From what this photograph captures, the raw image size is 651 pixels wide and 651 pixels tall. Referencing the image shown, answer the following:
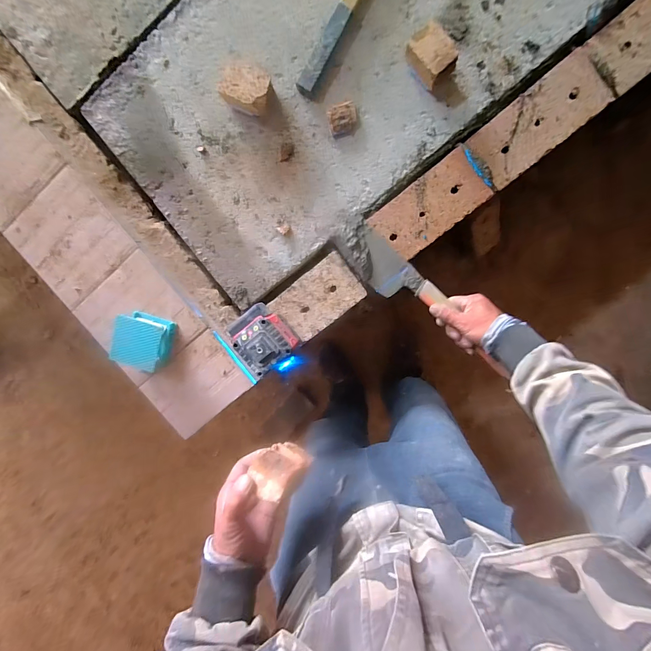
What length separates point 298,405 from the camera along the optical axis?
1329 millimetres

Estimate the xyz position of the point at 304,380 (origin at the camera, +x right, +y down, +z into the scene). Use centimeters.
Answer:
(-8.6, 22.3, 133.4)

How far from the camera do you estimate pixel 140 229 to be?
666mm

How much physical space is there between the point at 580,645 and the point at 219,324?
0.64 metres

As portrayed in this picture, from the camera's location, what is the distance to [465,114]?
1.925ft

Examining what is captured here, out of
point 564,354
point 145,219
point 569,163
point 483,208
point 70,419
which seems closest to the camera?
point 564,354

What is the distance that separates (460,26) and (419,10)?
75mm

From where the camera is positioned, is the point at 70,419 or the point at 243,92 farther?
the point at 70,419

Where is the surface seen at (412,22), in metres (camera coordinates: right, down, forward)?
(0.151, -0.528, 0.575)

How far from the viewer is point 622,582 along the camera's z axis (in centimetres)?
19.3

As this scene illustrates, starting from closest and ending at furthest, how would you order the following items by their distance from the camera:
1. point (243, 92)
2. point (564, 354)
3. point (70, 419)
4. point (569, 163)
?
point (564, 354) → point (243, 92) → point (569, 163) → point (70, 419)

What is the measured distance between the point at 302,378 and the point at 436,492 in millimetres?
892

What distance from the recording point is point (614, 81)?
0.56 m

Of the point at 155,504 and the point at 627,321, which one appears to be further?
the point at 155,504

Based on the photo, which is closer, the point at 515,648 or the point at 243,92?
the point at 515,648

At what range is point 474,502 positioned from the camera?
500mm

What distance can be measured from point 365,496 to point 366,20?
0.82 metres

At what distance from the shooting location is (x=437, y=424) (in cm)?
66.8

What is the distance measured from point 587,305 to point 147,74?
4.920 feet

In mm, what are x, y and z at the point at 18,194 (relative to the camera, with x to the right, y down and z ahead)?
(-612, -260, 657)

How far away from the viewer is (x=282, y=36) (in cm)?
59.3

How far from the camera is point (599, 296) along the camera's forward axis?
1.22 metres

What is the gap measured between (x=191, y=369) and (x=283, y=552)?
14.86 inches
